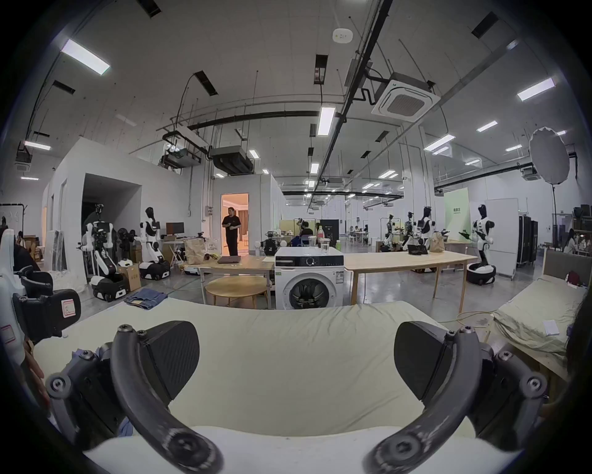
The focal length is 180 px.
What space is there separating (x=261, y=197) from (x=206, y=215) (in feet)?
7.049

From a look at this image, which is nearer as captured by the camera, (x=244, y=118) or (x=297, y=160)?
(x=244, y=118)

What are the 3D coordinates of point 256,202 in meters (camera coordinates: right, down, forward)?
(-1.442, -1.267, 6.287)

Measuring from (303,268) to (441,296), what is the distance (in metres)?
2.379

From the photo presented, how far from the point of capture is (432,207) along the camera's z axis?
518.1 cm

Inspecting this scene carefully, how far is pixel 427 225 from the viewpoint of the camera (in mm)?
3293

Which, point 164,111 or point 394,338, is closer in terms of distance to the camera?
point 394,338

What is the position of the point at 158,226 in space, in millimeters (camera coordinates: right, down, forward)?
(-3008, -239, 3054)

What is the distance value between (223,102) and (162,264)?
16.685ft

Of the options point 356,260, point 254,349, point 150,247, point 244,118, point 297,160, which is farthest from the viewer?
point 297,160

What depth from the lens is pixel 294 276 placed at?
1421 mm

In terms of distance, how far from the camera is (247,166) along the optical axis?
18.872ft

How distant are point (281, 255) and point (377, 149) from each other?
887.5cm

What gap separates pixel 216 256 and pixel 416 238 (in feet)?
16.382

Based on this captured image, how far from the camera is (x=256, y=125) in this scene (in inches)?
234.87

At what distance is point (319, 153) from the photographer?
845.8cm

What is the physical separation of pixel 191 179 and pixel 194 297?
16.009ft

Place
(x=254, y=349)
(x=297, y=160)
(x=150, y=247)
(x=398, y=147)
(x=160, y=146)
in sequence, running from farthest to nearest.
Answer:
(x=297, y=160) > (x=398, y=147) > (x=160, y=146) > (x=150, y=247) > (x=254, y=349)

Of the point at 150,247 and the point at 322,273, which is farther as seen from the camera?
the point at 150,247

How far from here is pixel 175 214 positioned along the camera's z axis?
4.956 meters

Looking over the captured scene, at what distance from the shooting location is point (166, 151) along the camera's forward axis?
4.255m

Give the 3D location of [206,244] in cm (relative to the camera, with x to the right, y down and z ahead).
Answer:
(-95.3, 8.0, 171.8)

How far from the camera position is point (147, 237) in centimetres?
285.5
